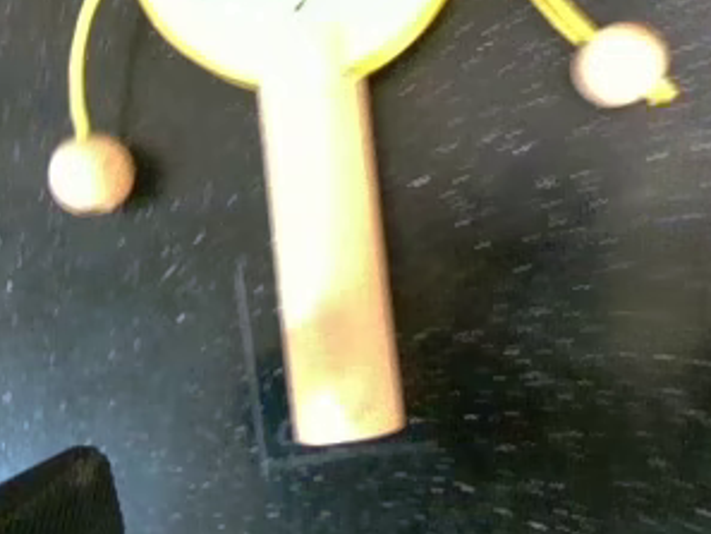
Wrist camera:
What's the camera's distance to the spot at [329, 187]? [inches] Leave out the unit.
4.4
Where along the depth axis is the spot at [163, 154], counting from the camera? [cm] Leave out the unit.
13.2
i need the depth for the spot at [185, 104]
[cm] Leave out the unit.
13.1
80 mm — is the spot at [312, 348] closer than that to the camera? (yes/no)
No
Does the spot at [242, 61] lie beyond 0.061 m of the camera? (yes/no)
Yes
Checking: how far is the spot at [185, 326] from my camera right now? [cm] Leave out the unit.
13.1
